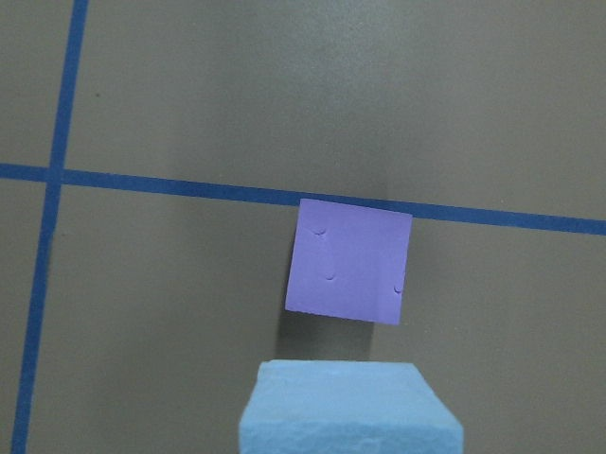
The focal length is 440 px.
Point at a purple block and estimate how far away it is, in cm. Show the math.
Pixel: (347, 267)
Edges: (293, 253), (405, 269)
Span in pixels = √((405 − 293)² + (269 − 253)²) = 113 px
Actual span ≈ 4.9 cm
Depth = focal length × actual span ÷ span in pixels = 440 × 4.9 ÷ 113 = 19.1 cm
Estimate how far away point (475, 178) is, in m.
0.24
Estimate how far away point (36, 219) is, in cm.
23.3
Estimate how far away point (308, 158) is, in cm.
23.3
